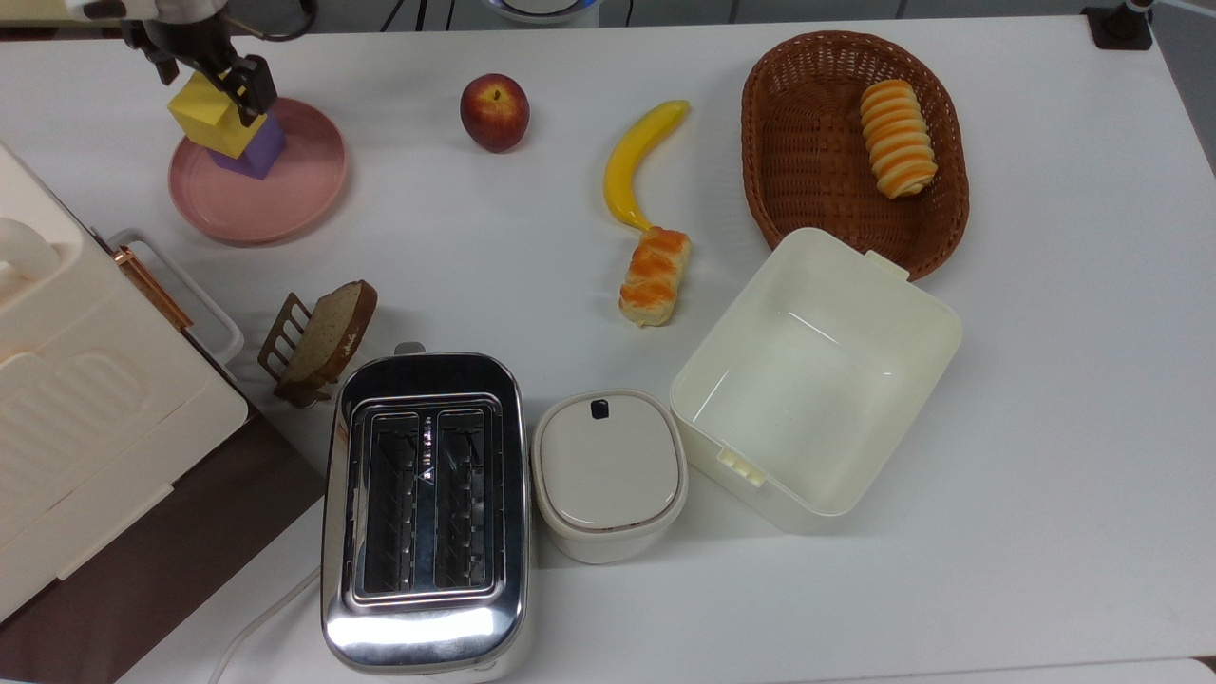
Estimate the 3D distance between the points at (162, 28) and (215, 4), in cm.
5.4
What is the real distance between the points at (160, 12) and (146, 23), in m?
0.044
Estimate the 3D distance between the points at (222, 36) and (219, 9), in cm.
2.9
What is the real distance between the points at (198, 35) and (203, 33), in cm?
0.5
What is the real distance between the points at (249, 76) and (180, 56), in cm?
5.9
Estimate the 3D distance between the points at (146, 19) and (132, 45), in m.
0.121
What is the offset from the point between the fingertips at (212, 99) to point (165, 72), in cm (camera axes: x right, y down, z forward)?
-3.7, -2.1, -2.2
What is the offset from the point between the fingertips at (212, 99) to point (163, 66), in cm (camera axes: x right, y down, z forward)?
-3.4, -2.4, -3.2
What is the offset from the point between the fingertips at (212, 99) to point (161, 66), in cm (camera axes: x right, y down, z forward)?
-3.5, -2.2, -3.6
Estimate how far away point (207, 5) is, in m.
0.720
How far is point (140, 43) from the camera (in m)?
0.835
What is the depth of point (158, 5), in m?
0.699
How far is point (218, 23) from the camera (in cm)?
75.8
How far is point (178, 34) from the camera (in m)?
0.743
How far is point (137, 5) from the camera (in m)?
0.695
